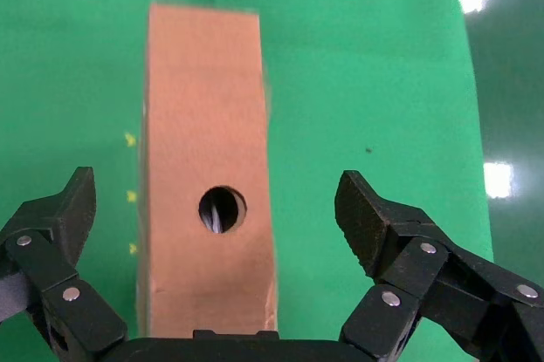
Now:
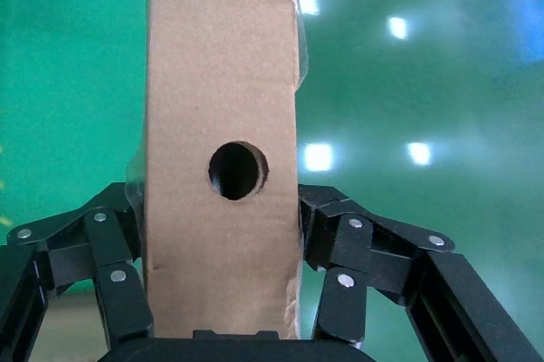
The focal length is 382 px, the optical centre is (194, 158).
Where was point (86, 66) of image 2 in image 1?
[299, 76]
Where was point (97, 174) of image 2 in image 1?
[319, 223]
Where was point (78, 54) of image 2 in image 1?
[287, 60]
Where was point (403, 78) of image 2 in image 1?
out of view
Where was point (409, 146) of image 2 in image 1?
out of view
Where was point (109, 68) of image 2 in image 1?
[328, 76]
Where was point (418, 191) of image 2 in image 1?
out of view
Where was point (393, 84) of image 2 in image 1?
out of view
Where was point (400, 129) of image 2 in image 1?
out of view
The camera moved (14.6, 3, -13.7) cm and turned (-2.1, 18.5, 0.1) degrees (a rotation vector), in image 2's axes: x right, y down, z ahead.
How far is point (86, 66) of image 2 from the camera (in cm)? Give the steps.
Same point in image 1: (299, 76)
Lens distortion: small
With the camera's turn undone = (299, 76) rotated by (2.1, -18.5, -0.1) degrees = (173, 64)
Parallax in x = 173 − 86 = 87 px
Pixels from centre = 173 − 194 = -21 px
Depth = (focal length × move right − pixels from centre × move ahead) / parallax = (382 × 14.6 − (-21) × (-13.7)) / 87 = (5577.2 − 287.7) / 87 = 5289.5 / 87 = 60.8 cm
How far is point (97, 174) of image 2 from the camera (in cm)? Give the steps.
Same point in image 1: (319, 223)
Lens distortion: small
With the camera's turn undone = (319, 223) rotated by (2.1, -18.5, -0.1) degrees = (191, 206)
Parallax in x = 191 − 97 = 94 px
Pixels from centre = 191 − 194 = -3 px
Depth = (focal length × move right − pixels from centre × move ahead) / parallax = (382 × 14.6 − (-3) × (-13.7)) / 94 = (5577.2 − 41.1) / 94 = 5536.1 / 94 = 58.9 cm
